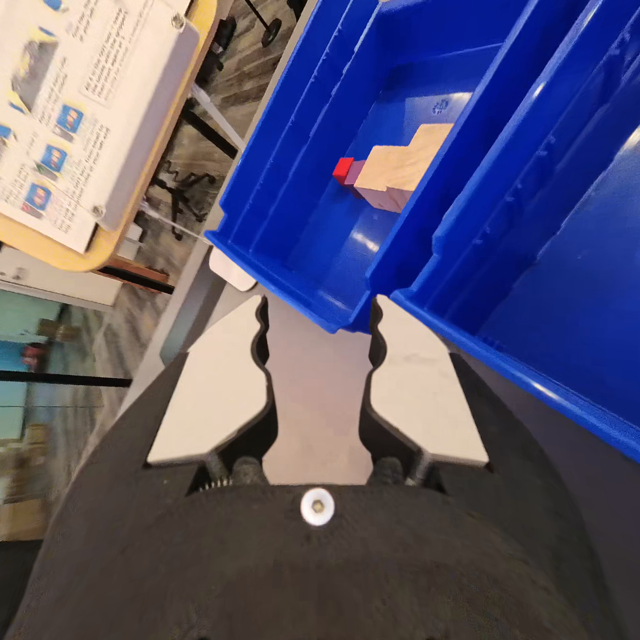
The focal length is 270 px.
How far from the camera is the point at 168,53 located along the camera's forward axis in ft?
0.812

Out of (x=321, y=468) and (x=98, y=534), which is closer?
(x=98, y=534)

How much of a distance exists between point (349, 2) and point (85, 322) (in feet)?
18.574

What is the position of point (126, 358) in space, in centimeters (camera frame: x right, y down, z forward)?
(-198.8, 39.3, 276.4)

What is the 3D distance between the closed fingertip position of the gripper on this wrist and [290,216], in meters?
0.209

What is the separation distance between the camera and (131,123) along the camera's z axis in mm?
254

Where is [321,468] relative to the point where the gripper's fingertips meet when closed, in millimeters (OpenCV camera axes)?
(1, 145, 100)

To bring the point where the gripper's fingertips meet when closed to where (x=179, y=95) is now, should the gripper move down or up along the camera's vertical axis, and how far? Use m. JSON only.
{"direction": "up", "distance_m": 0.218}

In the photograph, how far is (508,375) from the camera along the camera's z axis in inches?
3.80

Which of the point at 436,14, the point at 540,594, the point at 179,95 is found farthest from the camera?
the point at 179,95

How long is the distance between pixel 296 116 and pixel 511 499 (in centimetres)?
32.8

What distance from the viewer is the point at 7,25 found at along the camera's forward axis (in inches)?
10.22

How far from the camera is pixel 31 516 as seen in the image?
10.385ft

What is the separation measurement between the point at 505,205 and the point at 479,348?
79 millimetres

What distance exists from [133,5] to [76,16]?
0.185 ft

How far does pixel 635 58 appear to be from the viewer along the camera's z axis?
13.2 cm

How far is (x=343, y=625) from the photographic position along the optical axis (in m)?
0.037

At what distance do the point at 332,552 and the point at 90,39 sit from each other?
17.45 inches

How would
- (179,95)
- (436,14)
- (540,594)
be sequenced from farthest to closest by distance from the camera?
(179,95) > (436,14) > (540,594)

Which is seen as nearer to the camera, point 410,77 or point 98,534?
point 98,534

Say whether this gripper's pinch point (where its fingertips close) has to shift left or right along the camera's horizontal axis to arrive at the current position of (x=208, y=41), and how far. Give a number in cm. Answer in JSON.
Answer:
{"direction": "left", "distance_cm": 11.4}

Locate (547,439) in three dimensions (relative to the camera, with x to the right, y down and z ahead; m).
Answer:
(0.131, 0.069, 0.155)

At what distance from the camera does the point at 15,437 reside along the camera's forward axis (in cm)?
435.2

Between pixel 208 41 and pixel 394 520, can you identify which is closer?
pixel 394 520

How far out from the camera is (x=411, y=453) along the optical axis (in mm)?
63

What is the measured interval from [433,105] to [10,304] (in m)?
6.118

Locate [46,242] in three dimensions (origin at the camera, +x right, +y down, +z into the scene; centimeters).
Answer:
(-28.9, -8.2, 28.4)
